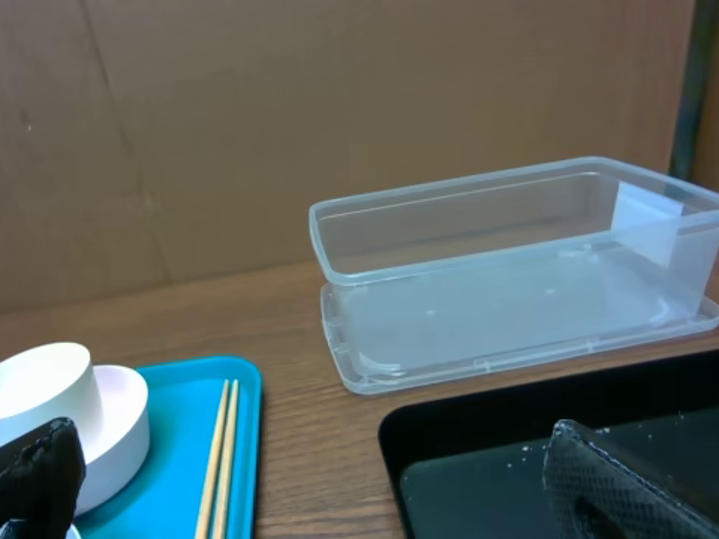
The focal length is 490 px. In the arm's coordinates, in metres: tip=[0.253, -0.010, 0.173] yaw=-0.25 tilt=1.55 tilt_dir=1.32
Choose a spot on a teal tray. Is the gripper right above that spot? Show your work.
Teal tray: pixel (181, 404)
Spot straight below the gripper: below the image
Error right in the image ≈ -0.142 m
Error up in the image ≈ 0.246 m
Image right, in the arm's axes = (cos(yaw), sin(yaw)) = (cos(-0.25), sin(-0.25)) = (0.969, -0.247)
Image up, in the arm's axes = (-sin(yaw), cos(yaw)) = (0.247, 0.969)
Move = error right · image right + error up · image up = -0.142 · (0.969, -0.247) + 0.246 · (0.247, 0.969) = (-0.077, 0.273) m
Target = tip + move = (0.253, -0.010) + (-0.077, 0.273) = (0.176, 0.263) m
Distance to move = √((-0.077)² + 0.273²) = 0.284 m
Lined up (within 0.02 m)? 0.284 ≥ 0.02, so no
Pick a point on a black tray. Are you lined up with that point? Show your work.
Black tray: pixel (474, 481)
Spot straight below the gripper: below the image
Error right in the image ≈ 0.071 m
Error up in the image ≈ 0.143 m
Image right, in the arm's axes = (cos(yaw), sin(yaw)) = (cos(-0.25), sin(-0.25)) = (0.969, -0.247)
Image up, in the arm's axes = (-sin(yaw), cos(yaw)) = (0.247, 0.969)
Move = error right · image right + error up · image up = 0.071 · (0.969, -0.247) + 0.143 · (0.247, 0.969) = (0.104, 0.121) m
Target = tip + move = (0.253, -0.010) + (0.104, 0.121) = (0.357, 0.111) m
Distance to move = √(0.104² + 0.121²) = 0.160 m
Lined up (within 0.02 m)? 0.160 ≥ 0.02, so no
